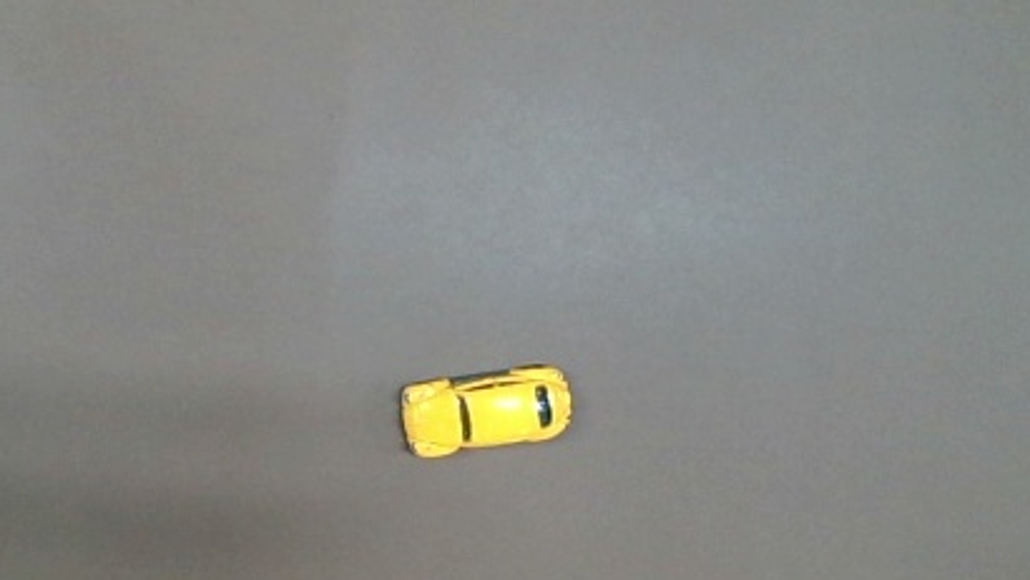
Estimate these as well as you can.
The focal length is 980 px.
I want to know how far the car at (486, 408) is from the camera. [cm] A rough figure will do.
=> 60
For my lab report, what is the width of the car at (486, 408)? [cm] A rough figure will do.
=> 4
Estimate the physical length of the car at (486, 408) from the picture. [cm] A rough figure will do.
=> 10
